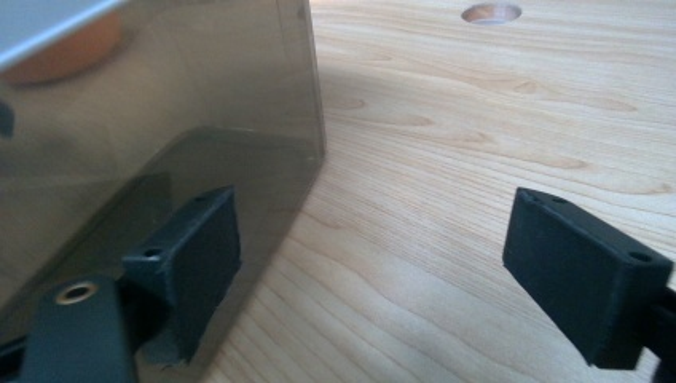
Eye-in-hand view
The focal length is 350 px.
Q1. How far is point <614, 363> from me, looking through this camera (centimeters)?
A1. 6.8 centimeters

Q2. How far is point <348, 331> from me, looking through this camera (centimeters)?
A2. 13.7 centimeters

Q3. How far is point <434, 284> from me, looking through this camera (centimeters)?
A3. 14.4 centimeters

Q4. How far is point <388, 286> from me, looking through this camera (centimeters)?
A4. 14.7 centimeters

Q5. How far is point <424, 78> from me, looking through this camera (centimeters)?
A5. 25.1 centimeters

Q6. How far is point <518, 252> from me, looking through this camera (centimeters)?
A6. 9.3 centimeters

